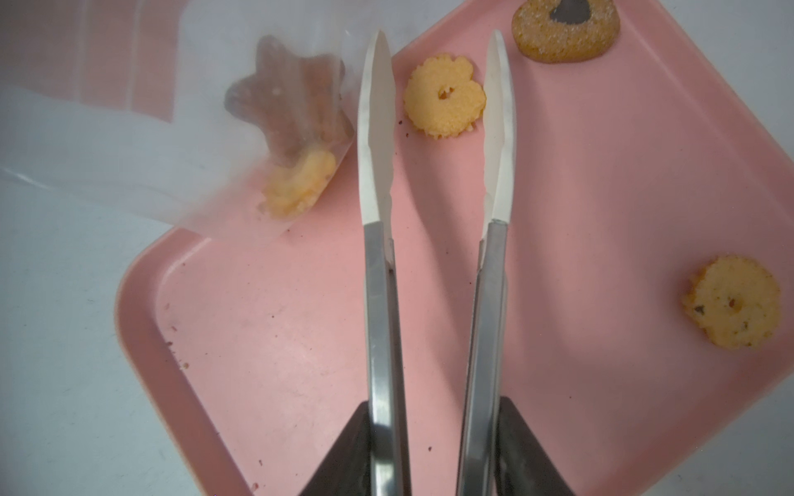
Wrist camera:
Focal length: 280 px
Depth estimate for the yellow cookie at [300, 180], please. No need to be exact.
roughly 14 cm
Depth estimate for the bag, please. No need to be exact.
roughly 16 cm
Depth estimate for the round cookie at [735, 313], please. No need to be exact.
roughly 13 cm
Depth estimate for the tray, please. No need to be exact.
roughly 15 cm
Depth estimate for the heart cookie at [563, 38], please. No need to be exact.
roughly 15 cm
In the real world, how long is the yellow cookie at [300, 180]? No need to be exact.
roughly 4 cm
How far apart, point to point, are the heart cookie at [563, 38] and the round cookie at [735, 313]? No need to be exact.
roughly 15 cm
